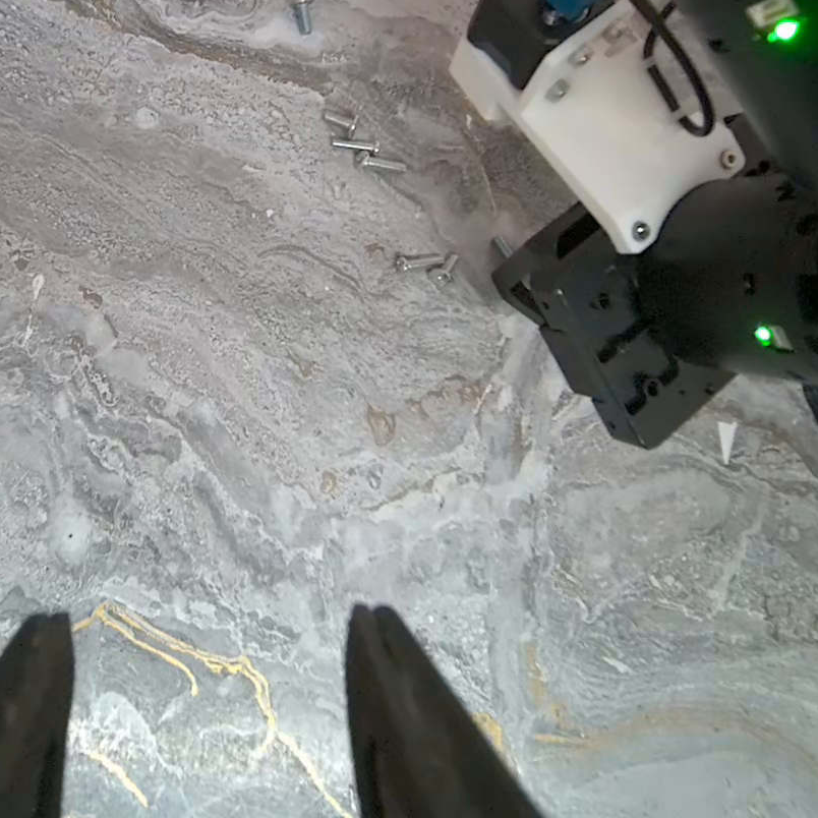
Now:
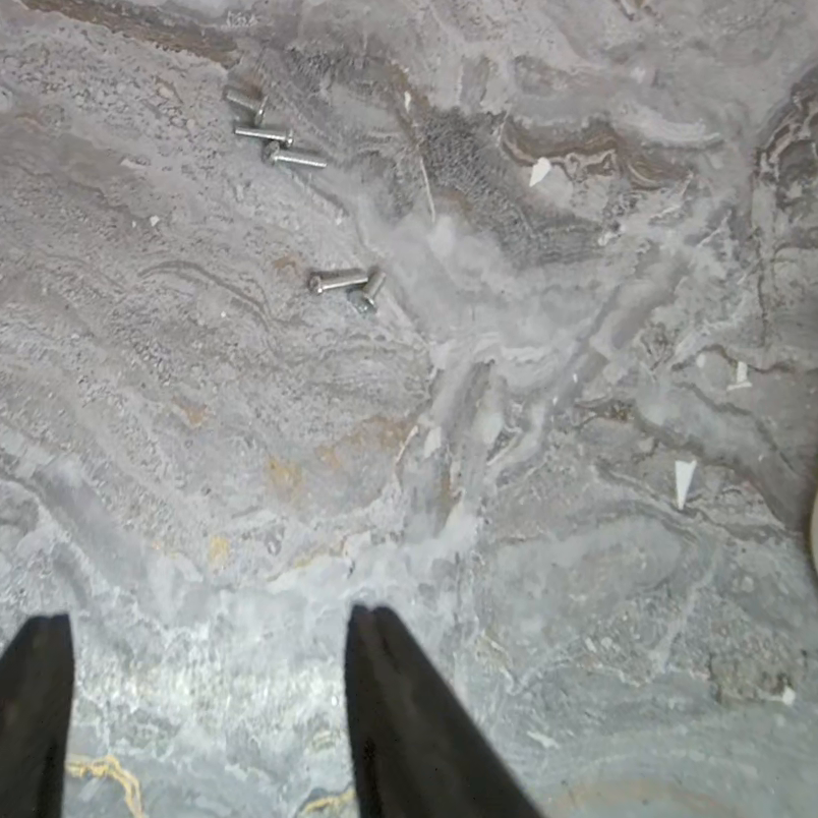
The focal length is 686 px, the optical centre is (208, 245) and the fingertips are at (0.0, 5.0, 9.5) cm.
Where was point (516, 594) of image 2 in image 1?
[585, 533]
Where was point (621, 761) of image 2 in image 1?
[690, 690]
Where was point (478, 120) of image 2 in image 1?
[527, 136]
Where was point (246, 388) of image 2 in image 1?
[347, 348]
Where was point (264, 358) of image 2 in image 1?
[361, 324]
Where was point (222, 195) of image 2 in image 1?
[323, 194]
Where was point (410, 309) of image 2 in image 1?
[480, 287]
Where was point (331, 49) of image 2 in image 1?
[405, 81]
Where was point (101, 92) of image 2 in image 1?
[226, 113]
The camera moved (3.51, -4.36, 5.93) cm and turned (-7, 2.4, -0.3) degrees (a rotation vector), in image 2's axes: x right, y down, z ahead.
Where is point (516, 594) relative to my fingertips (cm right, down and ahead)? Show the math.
Same point in image 1: (585, 533)
Lens distortion: small
Corrected for the turn = (585, 533) rotated by (7, -2.4, 0.3) degrees = (533, 436)
Shift in y = 436 - 594 = -158 px
Pixels from centre = 436 - 245 = 191 px
Depth = (focal length * move down - pixels from centre * move ahead) / shift = (686 * (-4.36) - 191 * 5.93) / (-158) = (-2990.96 - 1132.63) / (-158) = -4123.59 / (-158) = 26.1 cm
Right of the camera: about 11.7 cm
Down from the camera: about 12.4 cm
From the fingertips = (right, down, depth) - fingertips = (11.7, 12.4, 26.1) - (0.0, 5.0, 9.5) = (11.7, 7.4, 16.6) cm
Between the fingers? no
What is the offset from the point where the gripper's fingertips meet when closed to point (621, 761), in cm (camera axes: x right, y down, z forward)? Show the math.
Same point in image 1: (690, 690)
Lens distortion: small
Corrected for the turn = (690, 690) rotated by (7, -2.4, 0.3) degrees = (617, 572)
Shift in y = 572 - 761 = -189 px
Pixels from centre = 572 - 245 = 327 px
Depth = (focal length * move down - pixels from centre * move ahead) / shift = (686 * (-4.36) - 327 * 5.93) / (-189) = (-2990.96 - 1939.11) / (-189) = -4930.07 / (-189) = 26.1 cm
Right of the camera: about 15.8 cm
Down from the camera: about 18.4 cm
From the fingertips = (right, down, depth) - fingertips = (15.8, 18.4, 26.1) - (0.0, 5.0, 9.5) = (15.8, 13.4, 16.6) cm
Between the fingers? no
